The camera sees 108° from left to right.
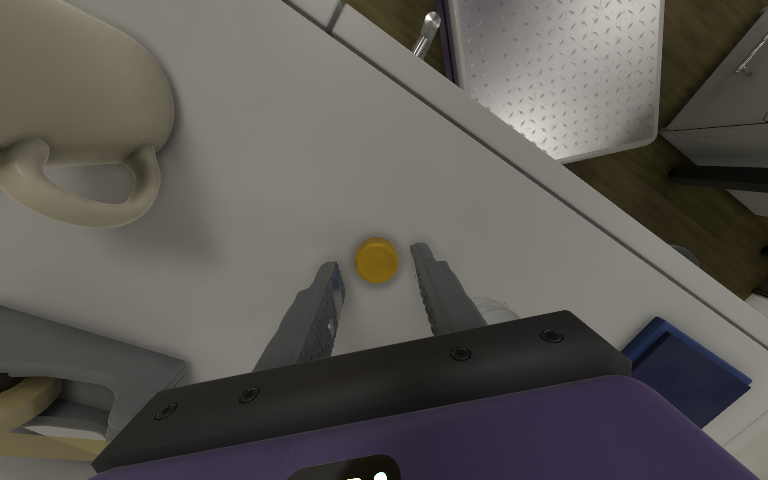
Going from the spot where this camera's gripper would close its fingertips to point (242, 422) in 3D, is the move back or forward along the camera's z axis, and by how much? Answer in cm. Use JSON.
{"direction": "back", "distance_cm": 12.5}

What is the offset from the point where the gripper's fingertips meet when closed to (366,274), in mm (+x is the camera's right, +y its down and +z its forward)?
(-8, 5, 12)

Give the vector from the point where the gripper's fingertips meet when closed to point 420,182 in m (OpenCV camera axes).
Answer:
(0.029, -0.058, 0.008)

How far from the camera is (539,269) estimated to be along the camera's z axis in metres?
0.213

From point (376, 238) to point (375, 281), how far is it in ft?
0.099

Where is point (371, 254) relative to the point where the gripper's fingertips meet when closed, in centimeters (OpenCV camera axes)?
(-0.4, -0.9, 0.8)

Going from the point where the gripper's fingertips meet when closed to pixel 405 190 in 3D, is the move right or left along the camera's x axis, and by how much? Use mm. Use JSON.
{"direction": "right", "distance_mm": 19}

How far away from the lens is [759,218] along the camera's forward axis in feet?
3.428

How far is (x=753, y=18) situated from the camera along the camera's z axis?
2.825ft

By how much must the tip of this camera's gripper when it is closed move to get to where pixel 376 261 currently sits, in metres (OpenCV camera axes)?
(-0.001, -0.004, 0.010)

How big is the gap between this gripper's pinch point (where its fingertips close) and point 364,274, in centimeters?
1.6

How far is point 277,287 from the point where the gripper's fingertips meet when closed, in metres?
0.082

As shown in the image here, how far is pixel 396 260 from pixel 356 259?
2.8 centimetres

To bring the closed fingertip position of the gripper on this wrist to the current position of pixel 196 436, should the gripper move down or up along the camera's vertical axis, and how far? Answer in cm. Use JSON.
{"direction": "down", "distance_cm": 2.2}

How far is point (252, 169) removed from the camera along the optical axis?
18.7cm

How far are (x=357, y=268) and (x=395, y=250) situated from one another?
1.16 inches

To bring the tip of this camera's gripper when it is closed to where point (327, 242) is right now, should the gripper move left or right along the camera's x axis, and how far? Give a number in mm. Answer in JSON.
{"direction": "left", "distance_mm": 36}

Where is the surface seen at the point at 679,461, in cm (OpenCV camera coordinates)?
(3.9, 2.9, 3.7)

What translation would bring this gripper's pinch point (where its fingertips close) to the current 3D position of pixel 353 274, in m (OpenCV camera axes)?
(-0.018, 0.006, 0.026)

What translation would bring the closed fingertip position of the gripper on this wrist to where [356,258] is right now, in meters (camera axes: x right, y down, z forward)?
(-0.014, -0.007, 0.009)
